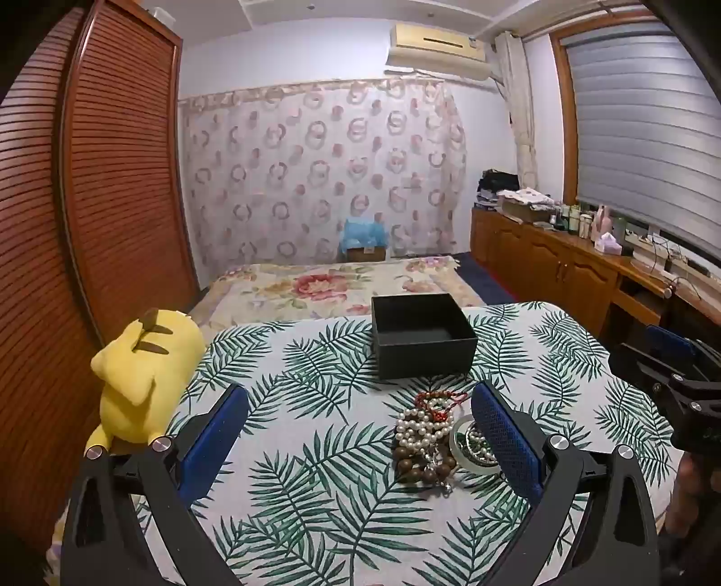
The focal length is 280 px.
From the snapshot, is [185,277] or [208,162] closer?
[185,277]

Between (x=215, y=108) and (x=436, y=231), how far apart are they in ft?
7.00

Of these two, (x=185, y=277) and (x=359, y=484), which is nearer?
(x=359, y=484)

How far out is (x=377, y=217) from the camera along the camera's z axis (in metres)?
2.18

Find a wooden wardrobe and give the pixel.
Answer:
(90,203)

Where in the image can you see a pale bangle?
(469, 446)

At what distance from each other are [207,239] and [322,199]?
3.363 ft

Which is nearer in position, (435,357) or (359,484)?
(359,484)

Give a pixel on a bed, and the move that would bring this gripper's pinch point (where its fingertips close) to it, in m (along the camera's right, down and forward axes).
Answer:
(334, 284), offset (-0.122, -0.142, 1.200)

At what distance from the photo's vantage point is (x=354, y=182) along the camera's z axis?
6.669 ft

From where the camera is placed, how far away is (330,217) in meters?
2.13

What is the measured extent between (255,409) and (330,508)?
15.9 centimetres

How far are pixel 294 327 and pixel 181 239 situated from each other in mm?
1072

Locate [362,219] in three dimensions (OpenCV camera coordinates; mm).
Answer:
(28, -706, 2177)

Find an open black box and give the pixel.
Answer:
[422, 336]

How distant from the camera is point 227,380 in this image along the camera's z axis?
1.156 feet

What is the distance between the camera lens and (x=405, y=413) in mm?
270

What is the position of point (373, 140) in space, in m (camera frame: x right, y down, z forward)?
(0.111, -1.297, 1.886)

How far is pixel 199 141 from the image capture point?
165.0 centimetres

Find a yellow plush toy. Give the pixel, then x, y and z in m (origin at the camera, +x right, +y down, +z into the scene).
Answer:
[144,379], at (-0.443, 0.149, 0.432)

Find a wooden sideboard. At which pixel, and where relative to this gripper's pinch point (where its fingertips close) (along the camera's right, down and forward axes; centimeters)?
[563,257], offset (116.9, -31.7, 112.5)

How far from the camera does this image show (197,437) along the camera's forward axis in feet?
0.23

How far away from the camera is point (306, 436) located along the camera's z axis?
0.900ft
